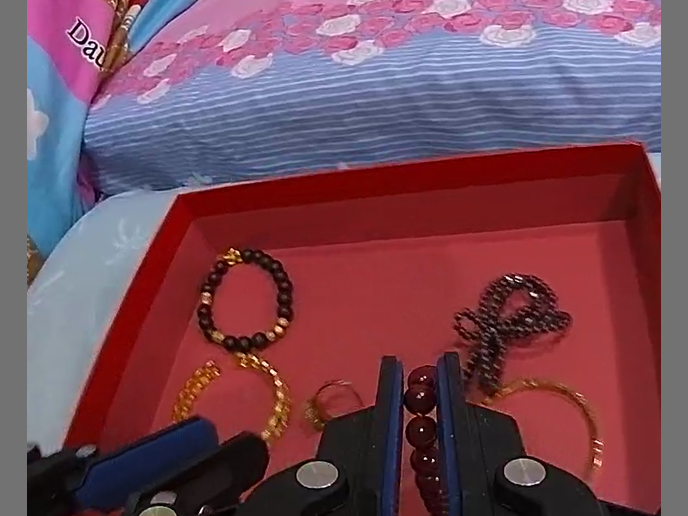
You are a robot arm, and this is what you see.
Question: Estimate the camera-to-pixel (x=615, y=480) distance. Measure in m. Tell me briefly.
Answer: Close to 0.156 meters.

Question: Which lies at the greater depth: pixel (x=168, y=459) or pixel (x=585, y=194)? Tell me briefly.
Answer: Pixel (x=585, y=194), by depth.

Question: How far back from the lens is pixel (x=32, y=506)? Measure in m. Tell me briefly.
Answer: It's about 0.125 meters away.

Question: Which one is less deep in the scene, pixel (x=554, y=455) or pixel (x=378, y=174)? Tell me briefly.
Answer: The nearer one is pixel (x=554, y=455).

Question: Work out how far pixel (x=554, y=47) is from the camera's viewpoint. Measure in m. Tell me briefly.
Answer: Pixel (x=554, y=47) sits about 0.286 meters away.

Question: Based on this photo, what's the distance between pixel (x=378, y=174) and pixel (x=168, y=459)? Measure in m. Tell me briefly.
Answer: About 0.154 meters apart.

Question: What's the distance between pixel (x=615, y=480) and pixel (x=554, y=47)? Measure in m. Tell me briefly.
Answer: Roughly 0.252 meters in a straight line.

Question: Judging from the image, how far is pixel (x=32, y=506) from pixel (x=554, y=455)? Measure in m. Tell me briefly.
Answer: They're about 0.180 meters apart.

